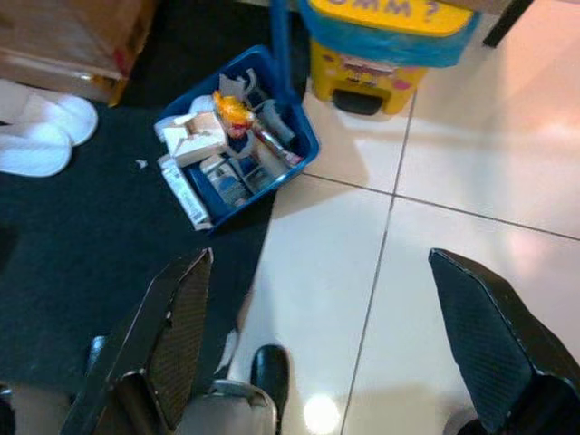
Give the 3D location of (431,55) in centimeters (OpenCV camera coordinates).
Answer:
(21.6, -24.1, 55.5)

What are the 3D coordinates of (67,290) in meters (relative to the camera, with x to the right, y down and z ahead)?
(-0.442, 0.150, 0.735)

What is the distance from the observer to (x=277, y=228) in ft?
2.469

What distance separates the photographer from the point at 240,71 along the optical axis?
0.726 meters

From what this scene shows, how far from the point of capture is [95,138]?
0.786m

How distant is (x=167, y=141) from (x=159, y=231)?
7.15 inches

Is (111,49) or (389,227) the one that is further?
(389,227)

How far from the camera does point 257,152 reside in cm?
73.3

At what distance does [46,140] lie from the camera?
30.62 inches

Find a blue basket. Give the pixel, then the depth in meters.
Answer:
(237, 136), 0.732 meters

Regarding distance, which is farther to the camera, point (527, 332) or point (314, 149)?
point (314, 149)

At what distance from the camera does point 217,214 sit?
743 mm

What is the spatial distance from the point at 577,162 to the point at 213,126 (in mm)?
780

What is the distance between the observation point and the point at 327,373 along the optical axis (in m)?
0.702

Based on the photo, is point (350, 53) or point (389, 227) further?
point (389, 227)

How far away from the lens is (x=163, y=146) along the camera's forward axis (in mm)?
784

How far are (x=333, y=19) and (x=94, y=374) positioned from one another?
0.567m

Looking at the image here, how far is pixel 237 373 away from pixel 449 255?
26.83 inches
